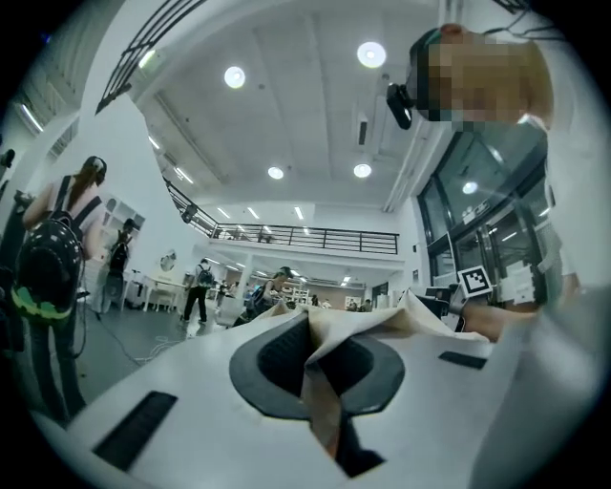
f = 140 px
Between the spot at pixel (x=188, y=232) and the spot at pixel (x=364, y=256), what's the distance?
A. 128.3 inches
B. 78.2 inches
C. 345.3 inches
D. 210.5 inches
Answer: D
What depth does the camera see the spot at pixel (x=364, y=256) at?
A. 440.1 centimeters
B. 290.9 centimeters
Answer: A
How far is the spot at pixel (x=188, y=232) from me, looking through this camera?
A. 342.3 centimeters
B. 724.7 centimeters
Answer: A
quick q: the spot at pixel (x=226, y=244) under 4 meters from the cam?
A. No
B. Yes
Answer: A
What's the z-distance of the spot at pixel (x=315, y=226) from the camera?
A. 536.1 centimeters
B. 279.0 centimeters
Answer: A
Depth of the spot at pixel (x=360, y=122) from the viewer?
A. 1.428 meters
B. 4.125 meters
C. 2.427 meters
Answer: C
